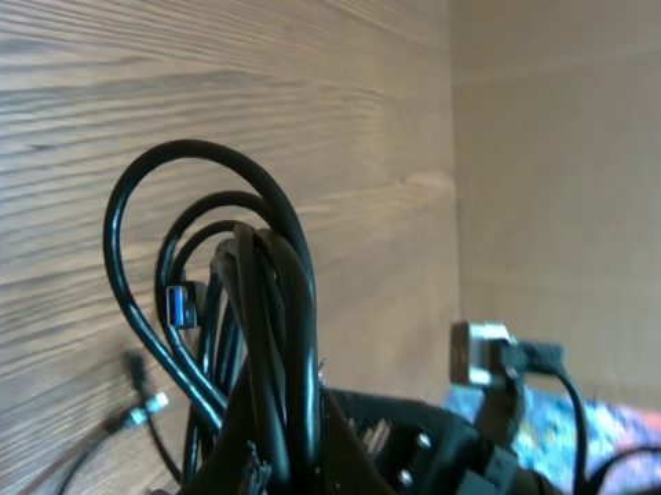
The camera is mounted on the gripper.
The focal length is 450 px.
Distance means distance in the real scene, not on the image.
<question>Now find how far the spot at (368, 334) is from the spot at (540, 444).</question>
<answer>58.3 cm</answer>
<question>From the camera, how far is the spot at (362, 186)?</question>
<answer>56.0 cm</answer>
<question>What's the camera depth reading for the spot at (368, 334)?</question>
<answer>58.6 cm</answer>
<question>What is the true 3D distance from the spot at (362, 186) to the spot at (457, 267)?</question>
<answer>42.8 cm</answer>
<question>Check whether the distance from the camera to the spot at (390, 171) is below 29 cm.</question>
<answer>no</answer>
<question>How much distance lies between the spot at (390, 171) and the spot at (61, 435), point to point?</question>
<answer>50.1 cm</answer>
